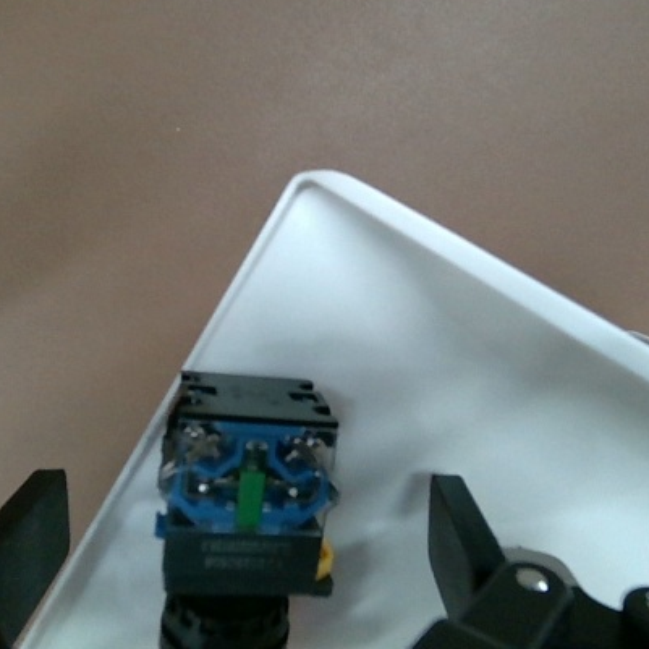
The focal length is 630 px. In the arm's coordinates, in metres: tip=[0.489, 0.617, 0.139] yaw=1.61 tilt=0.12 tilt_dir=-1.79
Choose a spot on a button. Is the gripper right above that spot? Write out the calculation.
Button: at (250, 496)
Where the gripper would land: (257, 481)
Gap right in the picture ≈ -0.002 m
Gap up in the picture ≈ -0.004 m
Picture right, in the arm's axes = (cos(yaw), sin(yaw)) = (cos(1.61), sin(1.61)) = (-0.039, 0.999)
Picture up, in the arm's axes = (-sin(yaw), cos(yaw)) = (-0.999, -0.039)
Move = gap right × picture right + gap up × picture up = -0.002 × (-0.039, 0.999) + (-0.004) × (-0.999, -0.039) = (0.004, -0.002) m
Goal = tip + move = (0.489, 0.617) + (0.004, -0.002) = (0.493, 0.615) m
Distance to move = √(0.004² + (-0.002)²) = 0.004 m
Lined up (within 0.02 m)? 0.004 < 0.02, so yes
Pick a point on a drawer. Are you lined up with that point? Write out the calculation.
Drawer: at (500, 408)
Where the gripper would land: (257, 481)
Gap right in the picture ≈ 0.072 m
Gap up in the picture ≈ 0.009 m
Picture right, in the arm's axes = (cos(yaw), sin(yaw)) = (cos(1.61), sin(1.61)) = (-0.039, 0.999)
Picture up, in the arm's axes = (-sin(yaw), cos(yaw)) = (-0.999, -0.039)
Move = gap right × picture right + gap up × picture up = 0.072 × (-0.039, 0.999) + 0.009 × (-0.999, -0.039) = (-0.012, 0.072) m
Goal = tip + move = (0.489, 0.617) + (-0.012, 0.072) = (0.477, 0.689) m
Distance to move = √((-0.012)² + 0.072²) = 0.073 m
Lined up (within 0.02 m)? 0.073 ≥ 0.02, so no
